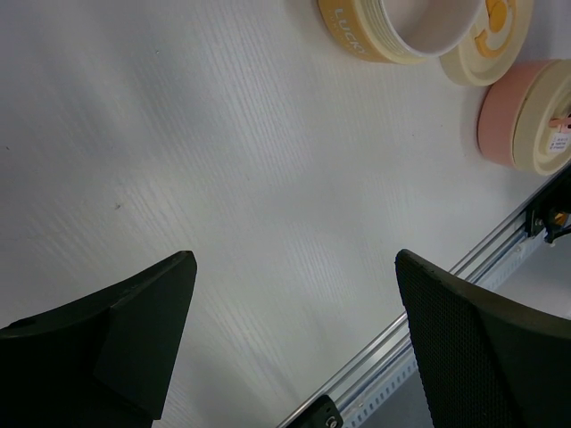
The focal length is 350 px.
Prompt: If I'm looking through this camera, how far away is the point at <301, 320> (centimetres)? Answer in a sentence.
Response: It's about 33.6 cm away.

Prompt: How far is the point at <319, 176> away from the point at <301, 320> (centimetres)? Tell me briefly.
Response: About 14.3 cm.

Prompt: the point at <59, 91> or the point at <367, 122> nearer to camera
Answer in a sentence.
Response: The point at <59, 91> is the nearer one.

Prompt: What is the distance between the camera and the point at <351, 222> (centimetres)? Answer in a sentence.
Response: The point at <351, 222> sits about 32.8 cm away.

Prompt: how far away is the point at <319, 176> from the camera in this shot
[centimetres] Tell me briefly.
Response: Roughly 28.7 cm.

